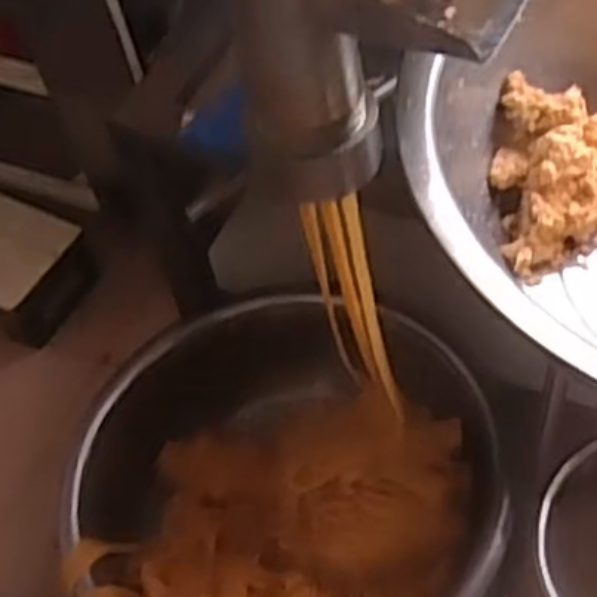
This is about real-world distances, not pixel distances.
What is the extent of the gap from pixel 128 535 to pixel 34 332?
0.449 m

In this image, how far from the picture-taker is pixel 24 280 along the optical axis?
158.1 centimetres

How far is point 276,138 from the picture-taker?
0.759 meters

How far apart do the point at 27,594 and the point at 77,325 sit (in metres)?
0.418

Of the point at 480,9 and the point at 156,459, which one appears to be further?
the point at 156,459

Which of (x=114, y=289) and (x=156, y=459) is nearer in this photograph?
(x=156, y=459)

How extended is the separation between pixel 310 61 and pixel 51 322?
3.469ft

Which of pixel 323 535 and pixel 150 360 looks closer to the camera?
pixel 323 535

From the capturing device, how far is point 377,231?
123.6 centimetres

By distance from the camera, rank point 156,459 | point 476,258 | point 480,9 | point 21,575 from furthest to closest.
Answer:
1. point 21,575
2. point 156,459
3. point 480,9
4. point 476,258

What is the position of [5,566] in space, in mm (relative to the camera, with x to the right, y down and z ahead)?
(-440, 404, 1584)

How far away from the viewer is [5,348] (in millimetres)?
1701

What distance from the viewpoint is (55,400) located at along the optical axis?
5.398 feet

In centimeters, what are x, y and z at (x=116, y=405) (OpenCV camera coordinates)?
(-24.2, 14.1, 137.4)

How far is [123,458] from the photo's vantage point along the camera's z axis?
4.512ft

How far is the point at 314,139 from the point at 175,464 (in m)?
0.747

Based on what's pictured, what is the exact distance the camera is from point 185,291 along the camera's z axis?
1529mm

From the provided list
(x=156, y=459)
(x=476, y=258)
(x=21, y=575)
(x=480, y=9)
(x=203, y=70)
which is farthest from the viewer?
(x=21, y=575)

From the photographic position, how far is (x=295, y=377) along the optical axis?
4.770 ft

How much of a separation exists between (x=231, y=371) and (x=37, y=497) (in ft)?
1.355

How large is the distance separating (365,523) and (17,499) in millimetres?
652

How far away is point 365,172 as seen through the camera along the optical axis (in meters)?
0.797

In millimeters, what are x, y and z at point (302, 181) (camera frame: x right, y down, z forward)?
(4, -93, 793)
